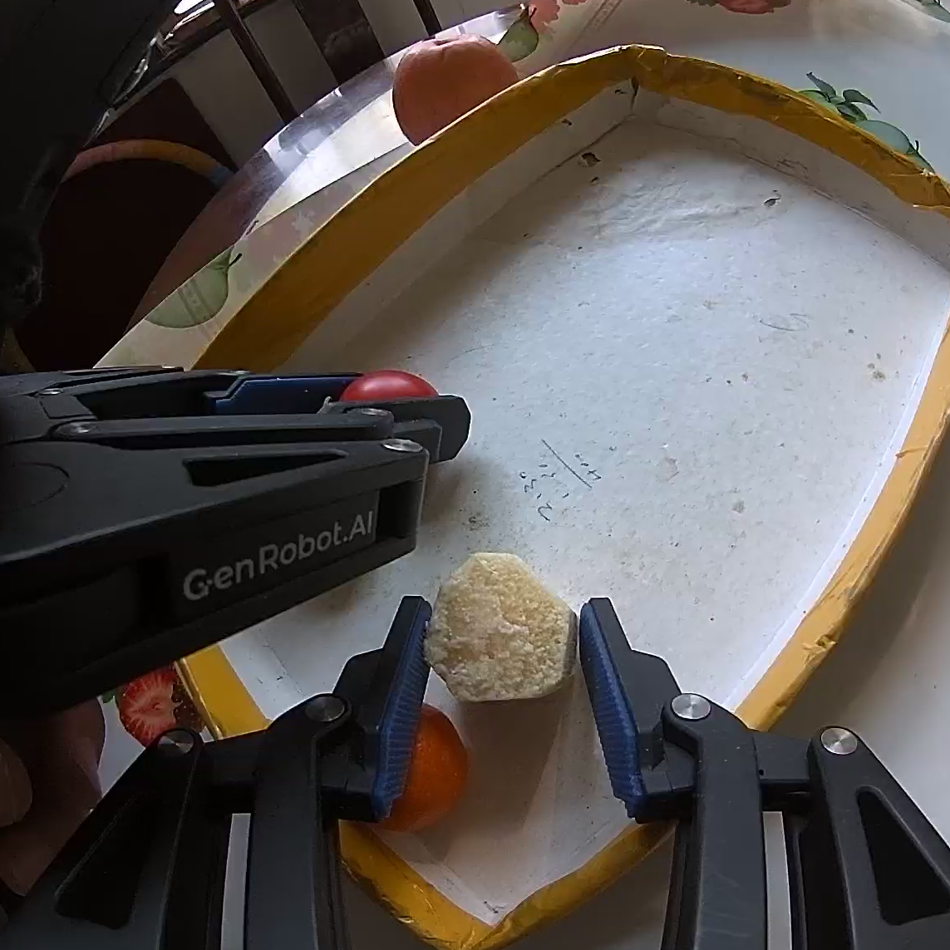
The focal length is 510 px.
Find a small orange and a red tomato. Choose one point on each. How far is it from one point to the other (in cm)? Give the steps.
Small orange: at (435, 780), depth ≈ 10.1 cm
Red tomato: at (385, 382), depth ≈ 14.7 cm
Difference across the image ≈ 9.8 cm
Depth difference = 14.7 - 10.1 = 4.6 cm
Straight-line distance = √(difference across the image² + depth difference²) = √(9.8² + 4.6²) = 10.8 cm
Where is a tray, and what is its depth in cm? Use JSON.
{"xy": [698, 311], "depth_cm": 16.2}
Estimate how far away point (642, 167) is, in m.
0.19
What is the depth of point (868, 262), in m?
0.15
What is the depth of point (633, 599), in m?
0.13
